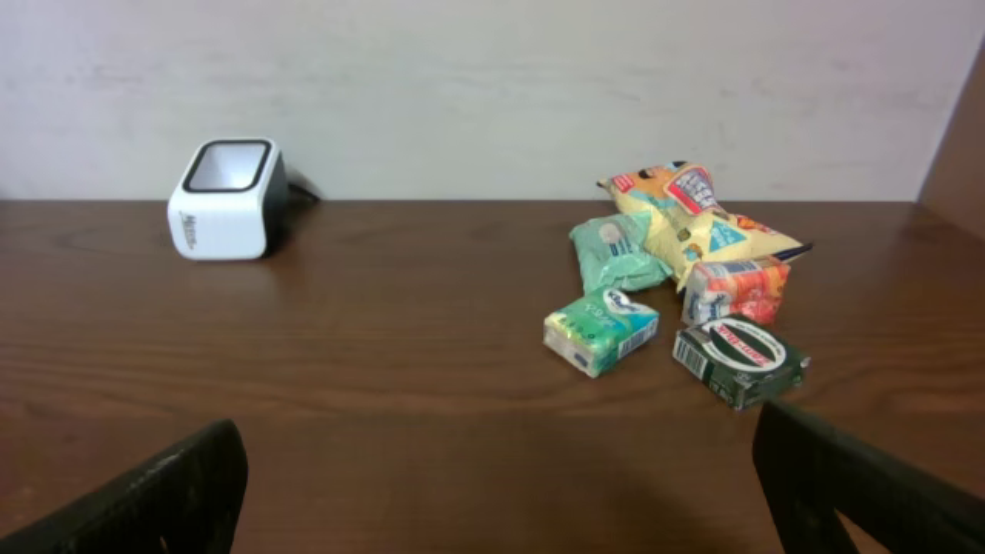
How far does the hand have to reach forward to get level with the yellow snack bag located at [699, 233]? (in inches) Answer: Estimated 13.3 in.
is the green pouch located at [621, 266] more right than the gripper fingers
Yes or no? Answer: yes
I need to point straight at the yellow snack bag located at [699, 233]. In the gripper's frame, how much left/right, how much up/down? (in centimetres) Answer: You'd move 18.1 cm to the right and 7.6 cm down.
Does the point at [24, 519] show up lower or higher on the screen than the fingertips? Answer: In the image, the point at [24, 519] appears lower than the fingertips.
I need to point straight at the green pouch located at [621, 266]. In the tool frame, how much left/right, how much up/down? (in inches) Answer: The alignment correction needed for the green pouch located at [621, 266] in the gripper's frame is 4.3 in to the right and 3.8 in down.
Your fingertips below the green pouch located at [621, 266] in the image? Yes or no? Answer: Yes.
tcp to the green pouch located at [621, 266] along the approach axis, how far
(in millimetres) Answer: Roughly 315 mm.
